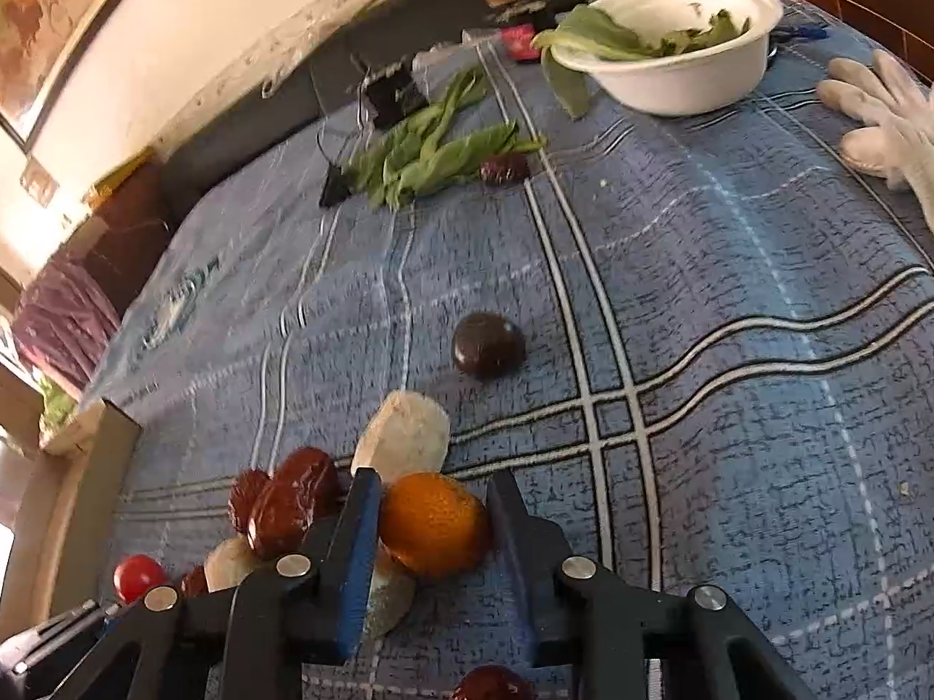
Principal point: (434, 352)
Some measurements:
**Question:** x, y, z in meters of the white chunk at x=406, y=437 relative to the camera (x right, y forward, z up)?
**Answer:** -0.007, 0.140, -0.022

